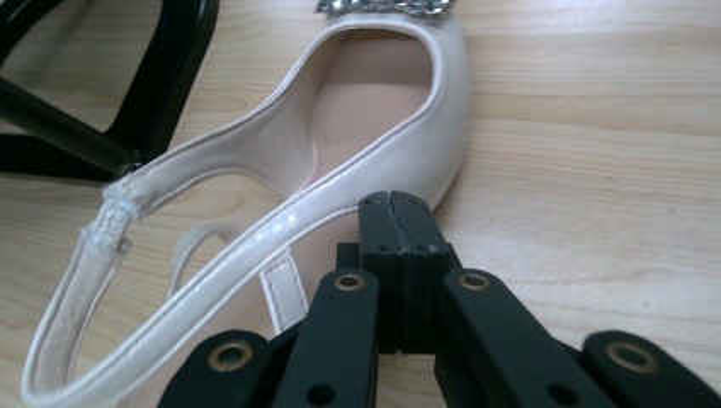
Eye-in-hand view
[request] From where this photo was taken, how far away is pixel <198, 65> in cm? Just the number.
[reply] 23.8
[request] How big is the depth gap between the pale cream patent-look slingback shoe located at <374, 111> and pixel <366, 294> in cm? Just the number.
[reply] 10.8
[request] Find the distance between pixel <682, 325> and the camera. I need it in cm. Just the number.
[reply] 12.0
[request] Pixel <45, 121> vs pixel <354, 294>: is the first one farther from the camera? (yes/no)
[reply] Yes
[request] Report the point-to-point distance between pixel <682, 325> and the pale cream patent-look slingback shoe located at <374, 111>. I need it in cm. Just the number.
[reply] 14.1
